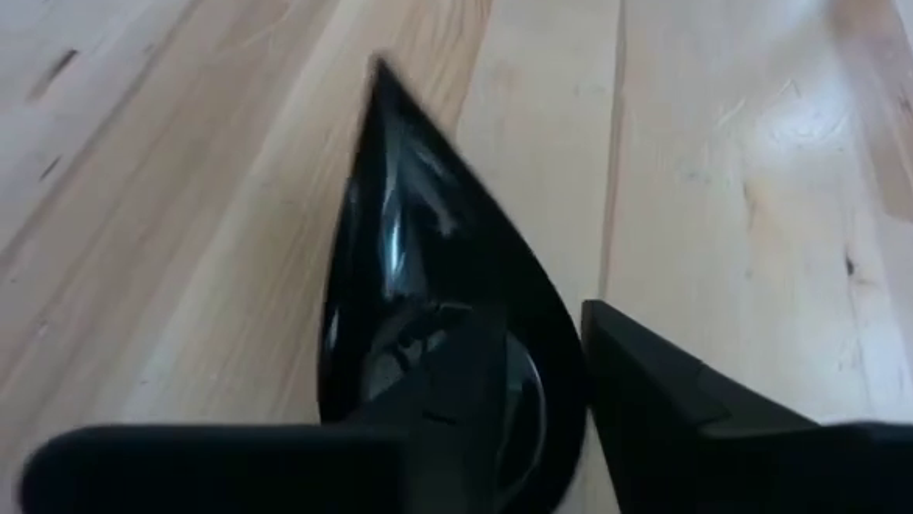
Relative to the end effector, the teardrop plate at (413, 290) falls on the left.
